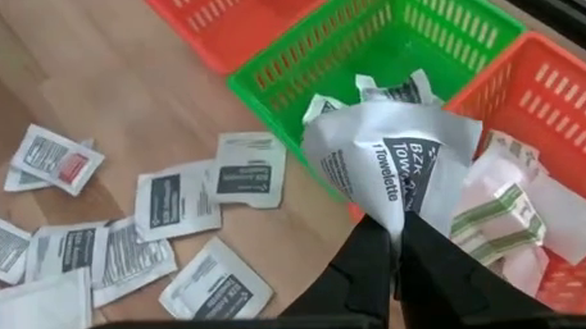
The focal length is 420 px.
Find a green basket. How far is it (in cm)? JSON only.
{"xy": [404, 22], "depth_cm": 31.7}
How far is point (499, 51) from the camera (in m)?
0.27
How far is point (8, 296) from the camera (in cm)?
26.4
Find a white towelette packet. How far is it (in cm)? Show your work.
Position in the image: (390, 149)
Opposite edges: (303, 141), (459, 190)
Apparent size = √((459 - 303)² + (190 - 141)²) = 164 px
Physical size ≈ 4.5 cm
Depth = focal length · physical size / apparent size = 420 · 4.5 / 164 = 11.5 cm
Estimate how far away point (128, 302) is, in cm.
25.9
